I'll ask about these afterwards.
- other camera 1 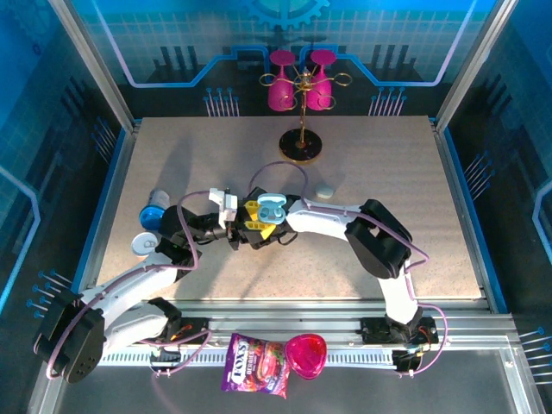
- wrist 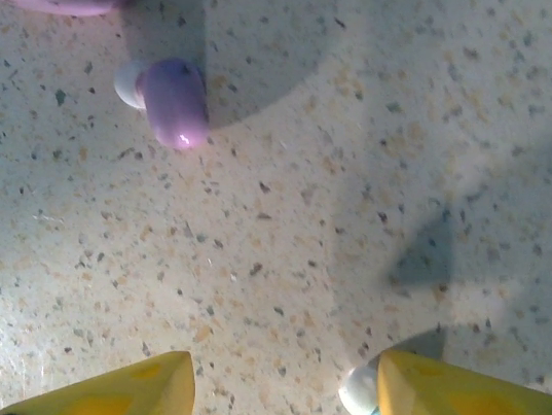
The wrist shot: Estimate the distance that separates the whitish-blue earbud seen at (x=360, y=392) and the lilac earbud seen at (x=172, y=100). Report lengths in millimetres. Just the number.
88
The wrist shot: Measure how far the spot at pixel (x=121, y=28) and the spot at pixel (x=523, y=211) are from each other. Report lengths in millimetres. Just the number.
112
